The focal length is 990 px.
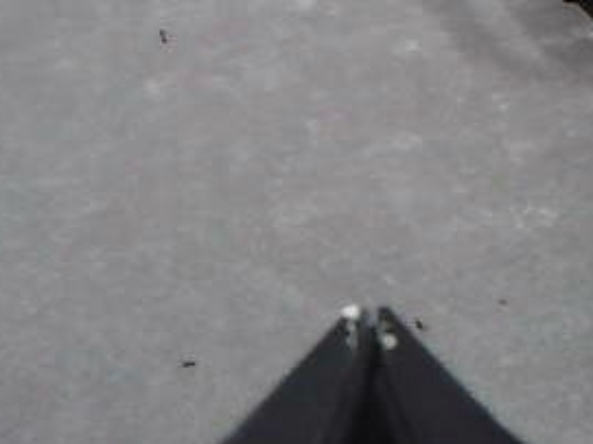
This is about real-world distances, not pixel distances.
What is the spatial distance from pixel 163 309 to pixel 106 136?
0.121 m

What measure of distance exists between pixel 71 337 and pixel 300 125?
141 millimetres

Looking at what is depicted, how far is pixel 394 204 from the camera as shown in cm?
36.7

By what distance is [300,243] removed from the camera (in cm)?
35.4

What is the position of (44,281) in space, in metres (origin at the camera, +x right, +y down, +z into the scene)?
(-0.087, 0.020, 0.355)

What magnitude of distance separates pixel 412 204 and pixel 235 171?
2.98 inches

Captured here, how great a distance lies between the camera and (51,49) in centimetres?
50.9

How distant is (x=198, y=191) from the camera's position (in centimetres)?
38.9

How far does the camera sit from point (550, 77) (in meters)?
0.431

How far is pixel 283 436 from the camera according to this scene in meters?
0.096

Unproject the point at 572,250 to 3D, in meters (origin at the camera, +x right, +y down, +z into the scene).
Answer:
(0.094, 0.010, 0.334)

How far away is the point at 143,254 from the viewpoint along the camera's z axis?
1.182 ft

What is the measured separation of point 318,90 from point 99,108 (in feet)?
0.324

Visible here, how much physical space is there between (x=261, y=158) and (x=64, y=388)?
131 millimetres

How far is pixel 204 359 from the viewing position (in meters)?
0.314

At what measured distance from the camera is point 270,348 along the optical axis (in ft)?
1.030

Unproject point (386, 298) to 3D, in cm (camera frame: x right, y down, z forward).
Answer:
(2.9, 2.5, 32.6)
